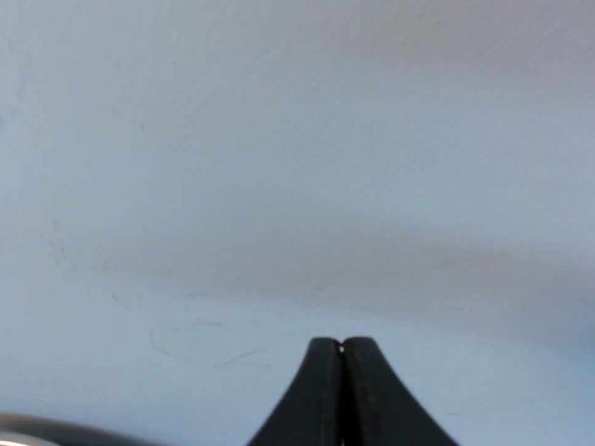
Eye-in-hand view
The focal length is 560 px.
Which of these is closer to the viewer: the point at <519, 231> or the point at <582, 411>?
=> The point at <519, 231>.
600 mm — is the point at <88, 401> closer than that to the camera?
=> Yes.
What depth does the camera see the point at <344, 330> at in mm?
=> 281 mm.
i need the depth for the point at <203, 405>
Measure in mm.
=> 326 mm.
